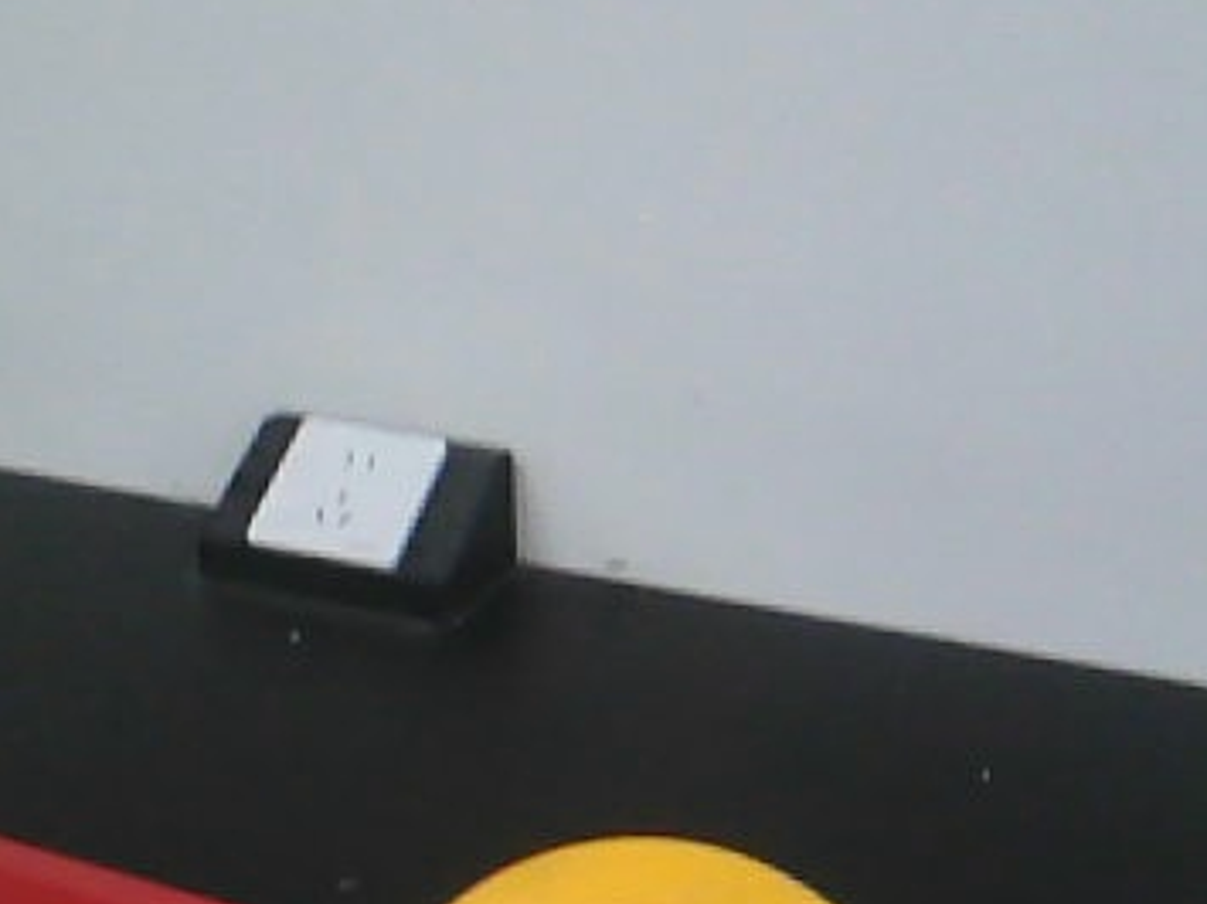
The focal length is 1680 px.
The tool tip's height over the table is 12.4 inches.
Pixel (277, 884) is 0.0 inches above the table.
